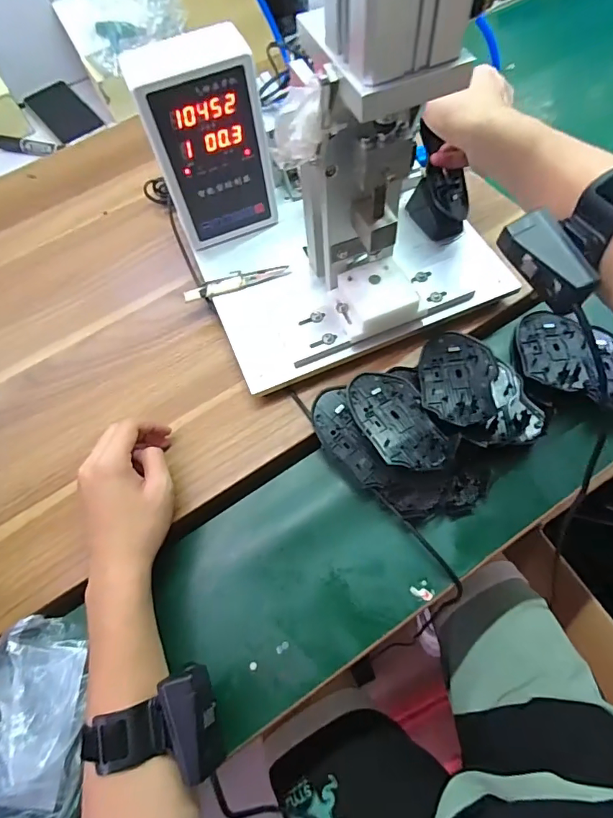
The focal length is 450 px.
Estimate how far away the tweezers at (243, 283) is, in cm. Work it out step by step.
Edges: (184, 299), (288, 265)
Real size across the view ≈ 12.1 cm
Apparent size = √((288 − 184)² + (299 − 265)²) = 109 px
Depth = focal length × real size / apparent size = 450 × 12.1 / 109 = 50.0 cm
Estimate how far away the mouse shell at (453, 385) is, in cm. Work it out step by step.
Edges: (458, 333), (458, 428)
Real size across the view ≈ 9.4 cm
Apparent size = 428 − 333 = 95 px
Depth = focal length × real size / apparent size = 450 × 9.4 / 95 = 44.5 cm
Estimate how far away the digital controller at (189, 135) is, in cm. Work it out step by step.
Edges: (176, 35), (244, 235)
Real size across the view ≈ 21.4 cm
Apparent size = √((244 − 176)² + (235 − 35)²) = 211 px
Depth = focal length × real size / apparent size = 450 × 21.4 / 211 = 45.6 cm
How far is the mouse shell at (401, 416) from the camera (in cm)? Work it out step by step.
Edges: (364, 373), (431, 470)
Real size across the view ≈ 11.1 cm
Apparent size = √((431 − 364)² + (470 − 373)²) = 118 px
Depth = focal length × real size / apparent size = 450 × 11.1 / 118 = 42.3 cm
